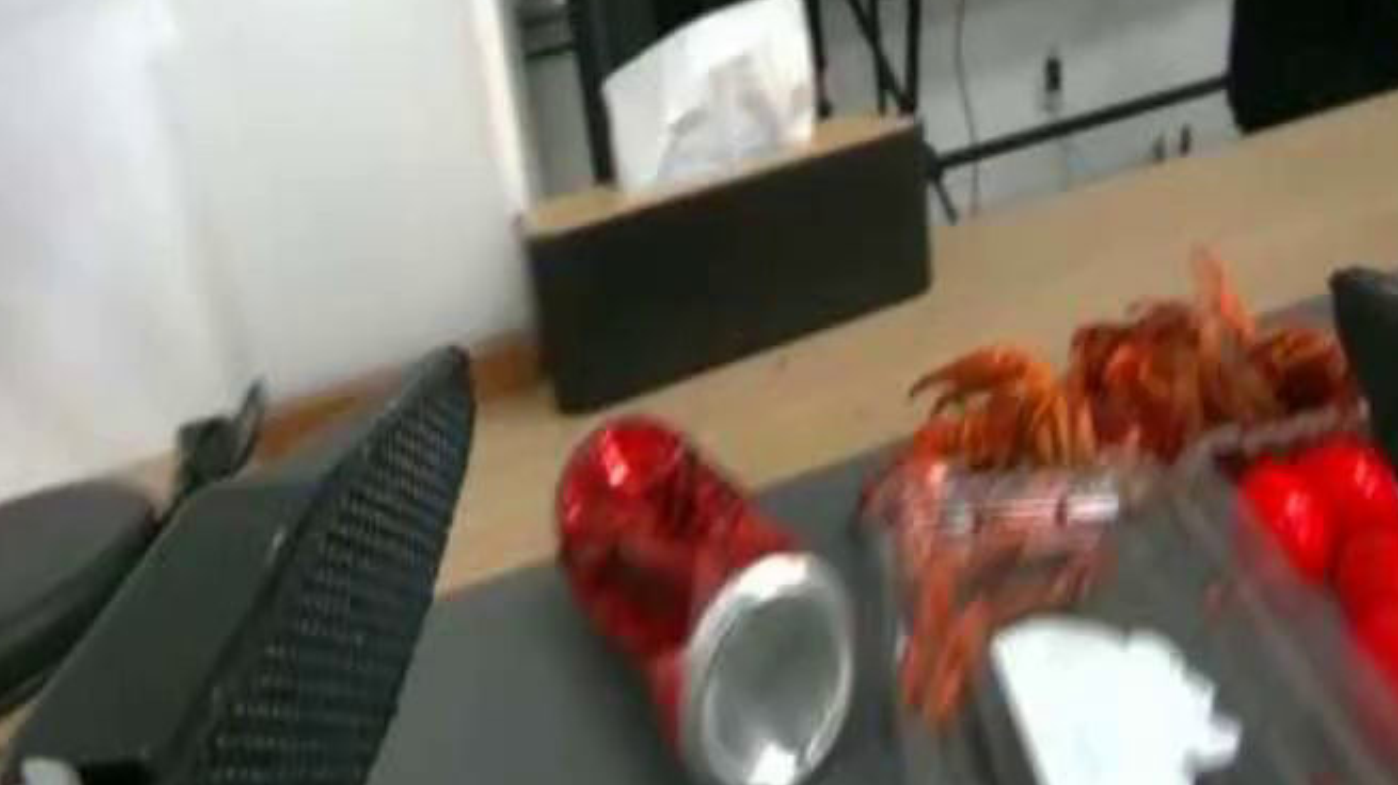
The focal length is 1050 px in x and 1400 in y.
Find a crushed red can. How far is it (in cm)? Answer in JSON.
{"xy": [737, 623], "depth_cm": 29.7}
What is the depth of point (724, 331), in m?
0.554
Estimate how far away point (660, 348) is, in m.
0.541
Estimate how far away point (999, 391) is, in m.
0.419
